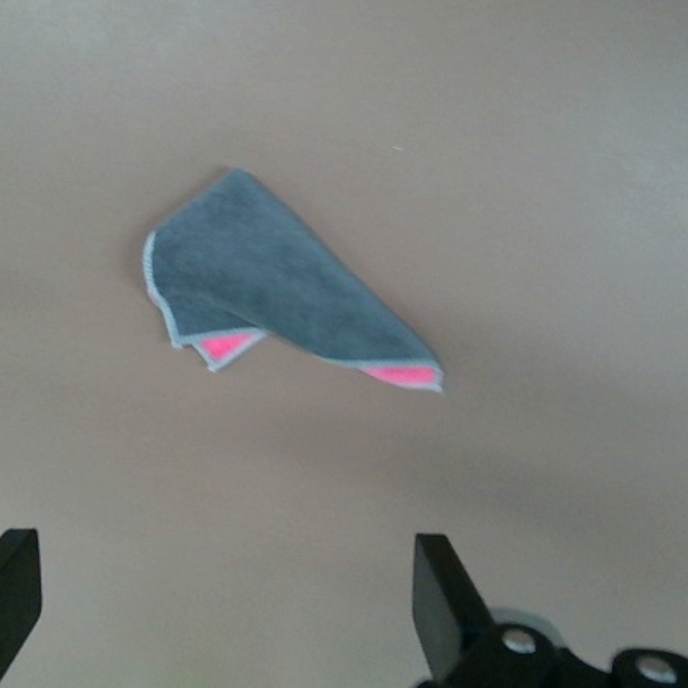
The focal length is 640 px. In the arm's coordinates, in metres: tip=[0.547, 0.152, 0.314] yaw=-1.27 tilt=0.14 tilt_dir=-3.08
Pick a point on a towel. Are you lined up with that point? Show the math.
Towel: pixel (235, 271)
Spot straight below the gripper: (269, 291)
Offset right in the picture ≈ -0.025 m
Offset up in the picture ≈ 0.014 m
Picture right, in the arm's axes = (cos(yaw), sin(yaw)) = (cos(-1.27), sin(-1.27)) = (0.296, -0.955)
Picture up, in the arm's axes = (-sin(yaw), cos(yaw)) = (0.955, 0.296)
Move = offset right × picture right + offset up × picture up = -0.025 × (0.296, -0.955) + 0.014 × (0.955, 0.296) = (0.006, 0.028) m
Goal = tip + move = (0.547, 0.152) + (0.006, 0.028) = (0.553, 0.180) m
Length of the move = √(0.006² + 0.028²) = 0.029 m
Lined up (within 0.02 m)? 0.029 ≥ 0.02, so no
